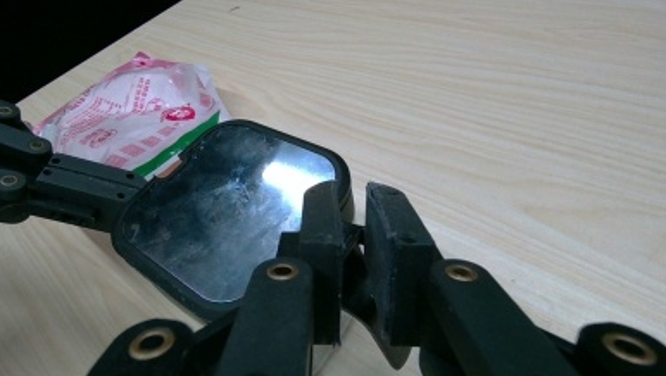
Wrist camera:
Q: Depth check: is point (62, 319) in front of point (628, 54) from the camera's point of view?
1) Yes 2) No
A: 1)
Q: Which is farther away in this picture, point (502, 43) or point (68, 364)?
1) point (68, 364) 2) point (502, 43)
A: 2)
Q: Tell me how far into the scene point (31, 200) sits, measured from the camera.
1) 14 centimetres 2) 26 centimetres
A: 1)
